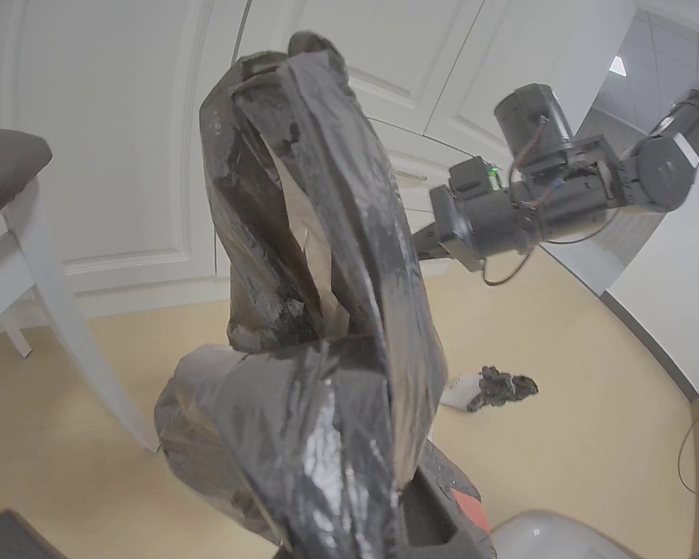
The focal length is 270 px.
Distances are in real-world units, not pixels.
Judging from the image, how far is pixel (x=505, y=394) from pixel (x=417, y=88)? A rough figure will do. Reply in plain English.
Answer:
Somewhere around 0.64 m.
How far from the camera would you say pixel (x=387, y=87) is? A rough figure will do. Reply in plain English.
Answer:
Depth: 0.45 m.
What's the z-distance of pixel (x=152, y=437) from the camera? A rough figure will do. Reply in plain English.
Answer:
Roughly 0.31 m from the viewpoint.
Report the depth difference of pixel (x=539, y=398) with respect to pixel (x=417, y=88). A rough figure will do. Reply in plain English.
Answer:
About 0.17 m.
